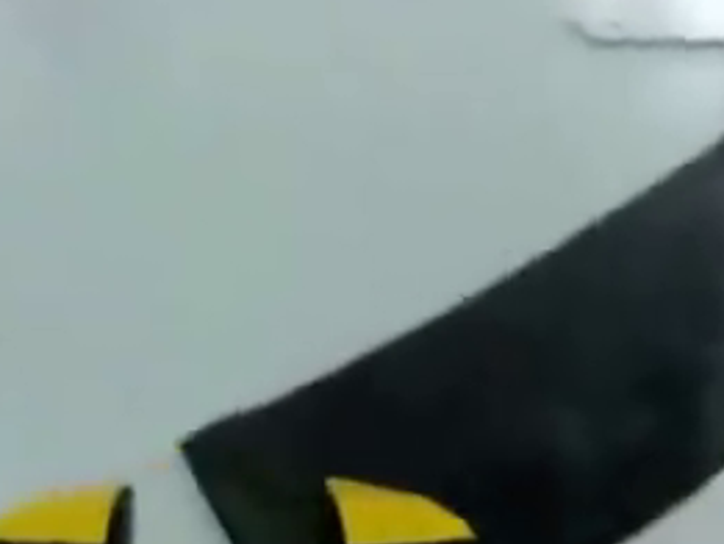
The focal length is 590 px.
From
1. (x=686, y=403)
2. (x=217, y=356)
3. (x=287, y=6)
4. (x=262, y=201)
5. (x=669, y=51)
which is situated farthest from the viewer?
(x=287, y=6)

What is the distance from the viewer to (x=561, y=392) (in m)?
0.17

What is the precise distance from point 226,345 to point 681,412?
15.2 cm

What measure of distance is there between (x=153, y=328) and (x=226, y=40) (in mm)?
304

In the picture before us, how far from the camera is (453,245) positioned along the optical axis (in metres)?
0.23

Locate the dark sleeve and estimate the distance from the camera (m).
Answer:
(575, 378), 0.179 m

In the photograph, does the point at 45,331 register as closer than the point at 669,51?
Yes

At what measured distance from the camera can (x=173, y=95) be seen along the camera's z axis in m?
0.35

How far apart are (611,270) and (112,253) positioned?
204 millimetres

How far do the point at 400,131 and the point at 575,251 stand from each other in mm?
117

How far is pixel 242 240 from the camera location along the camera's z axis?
23.7cm

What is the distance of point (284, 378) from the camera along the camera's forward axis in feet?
0.60

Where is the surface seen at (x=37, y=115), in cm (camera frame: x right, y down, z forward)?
(-22.4, -11.1, 35.8)

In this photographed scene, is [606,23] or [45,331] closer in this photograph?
[45,331]

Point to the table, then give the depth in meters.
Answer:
(4,226), 0.255 meters

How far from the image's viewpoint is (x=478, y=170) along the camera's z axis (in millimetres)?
268

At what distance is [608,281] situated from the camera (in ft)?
0.69

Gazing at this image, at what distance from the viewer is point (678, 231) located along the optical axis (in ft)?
0.74

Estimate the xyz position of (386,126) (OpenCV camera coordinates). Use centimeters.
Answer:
(1.5, -7.5, 30.3)
